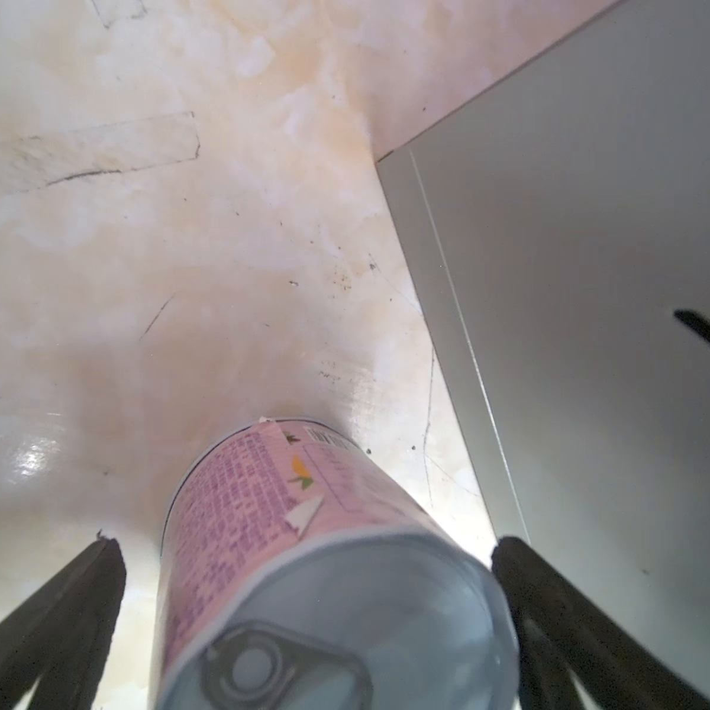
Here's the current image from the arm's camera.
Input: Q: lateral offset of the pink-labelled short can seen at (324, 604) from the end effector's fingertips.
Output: 0.4 cm to the right
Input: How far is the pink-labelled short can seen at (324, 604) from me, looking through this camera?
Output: ~6.7 cm
